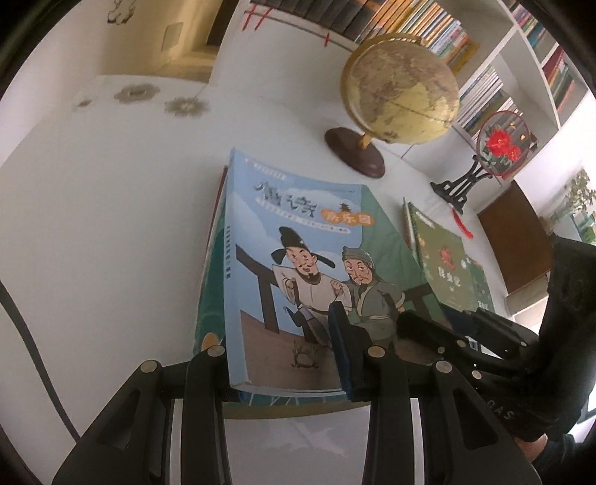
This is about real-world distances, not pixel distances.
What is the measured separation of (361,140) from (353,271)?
32.7 cm

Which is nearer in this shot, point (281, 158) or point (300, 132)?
point (281, 158)

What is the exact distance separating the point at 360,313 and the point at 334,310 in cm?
4.2

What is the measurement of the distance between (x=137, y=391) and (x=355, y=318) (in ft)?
0.405

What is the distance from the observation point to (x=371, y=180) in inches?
15.06

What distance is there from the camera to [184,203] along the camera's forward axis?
203 millimetres

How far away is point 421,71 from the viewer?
201 mm

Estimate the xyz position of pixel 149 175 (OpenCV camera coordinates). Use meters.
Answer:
(-0.156, -0.078, 0.199)

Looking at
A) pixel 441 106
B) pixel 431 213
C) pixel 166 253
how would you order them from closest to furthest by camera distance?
pixel 166 253 → pixel 441 106 → pixel 431 213

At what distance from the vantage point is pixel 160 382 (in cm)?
6.0

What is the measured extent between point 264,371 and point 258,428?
4.28 inches

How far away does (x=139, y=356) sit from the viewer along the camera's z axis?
0.124m

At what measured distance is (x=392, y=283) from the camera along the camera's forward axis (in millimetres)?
163

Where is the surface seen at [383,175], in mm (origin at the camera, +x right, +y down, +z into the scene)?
(175, -146, 419)

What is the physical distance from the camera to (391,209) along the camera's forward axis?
14.28 inches

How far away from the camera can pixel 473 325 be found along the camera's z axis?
0.423 ft

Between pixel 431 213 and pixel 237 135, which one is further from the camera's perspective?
pixel 431 213
